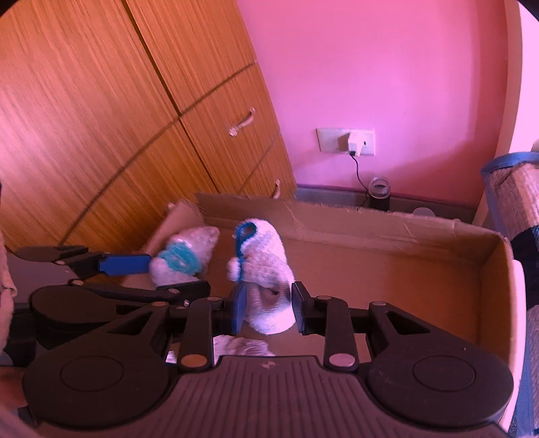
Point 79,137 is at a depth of 9 in.
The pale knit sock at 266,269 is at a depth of 6 in.
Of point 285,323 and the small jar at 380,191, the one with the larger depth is the small jar at 380,191.
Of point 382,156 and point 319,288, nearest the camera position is point 319,288.
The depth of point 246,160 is 23 in.
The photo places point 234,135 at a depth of 21 in.
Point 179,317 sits 3 in from the camera.
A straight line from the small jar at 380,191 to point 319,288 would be 21 in long.
